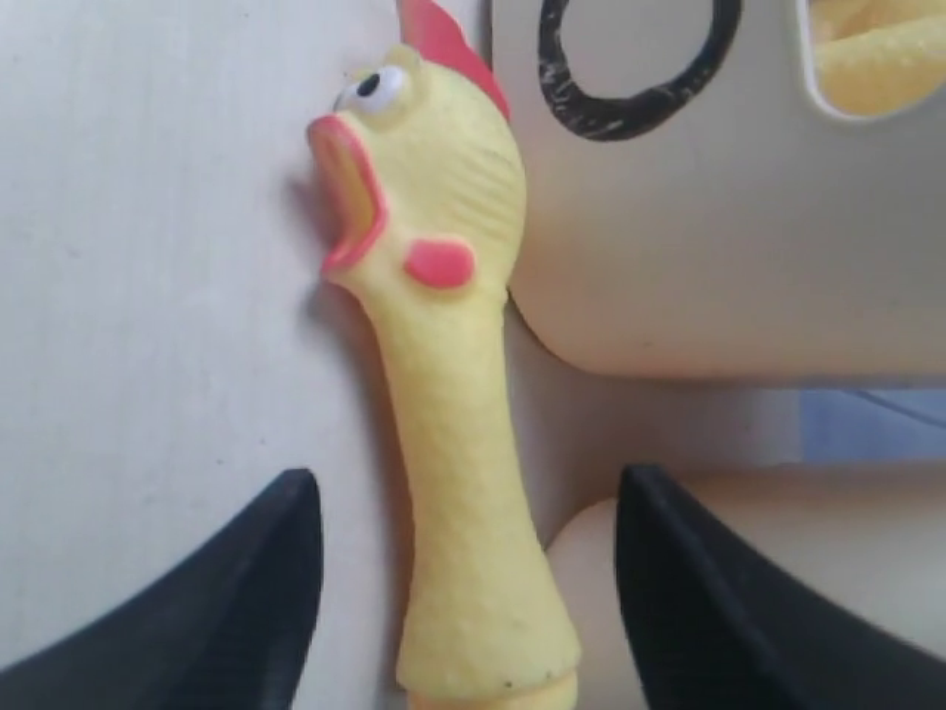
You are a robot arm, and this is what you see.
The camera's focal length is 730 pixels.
**Question:** How far do I shift left or right to line up with the shorter chicken located at (422,222)?
**Answer:** left: 10 millimeters

**Question:** In the image, to point at the shorter chicken located at (422,222), up or down for the end effector?
**Answer:** up

**Question:** how far till the fingertips are even with the shorter chicken located at (422,222)
**Answer:** ~59 millimeters

